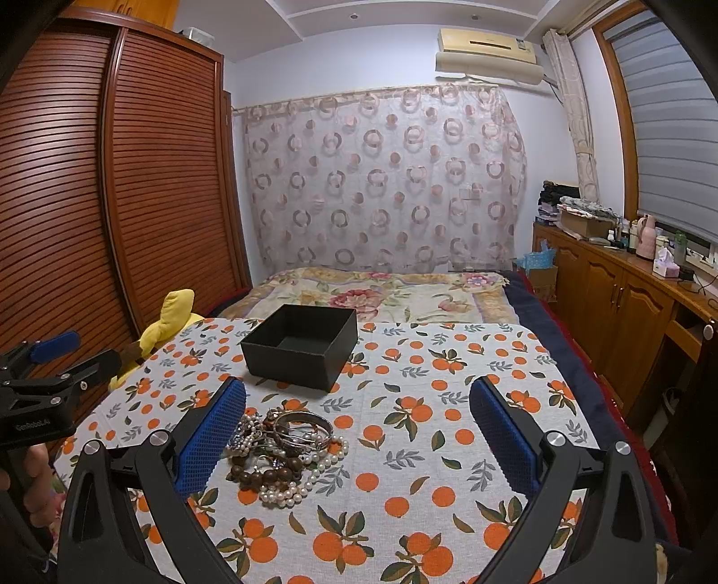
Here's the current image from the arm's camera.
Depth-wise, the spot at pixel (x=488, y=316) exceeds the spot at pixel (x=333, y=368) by 69.0 cm.
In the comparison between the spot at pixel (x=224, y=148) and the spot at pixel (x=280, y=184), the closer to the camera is the spot at pixel (x=224, y=148).
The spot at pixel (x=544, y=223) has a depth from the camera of 177.7 cm.
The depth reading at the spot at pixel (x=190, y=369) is 38.7 cm.
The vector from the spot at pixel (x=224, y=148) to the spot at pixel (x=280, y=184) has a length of 95.9 cm.
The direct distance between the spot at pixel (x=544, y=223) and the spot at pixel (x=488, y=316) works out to 139.6 cm.
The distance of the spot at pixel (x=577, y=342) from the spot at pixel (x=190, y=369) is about 188.9 cm.
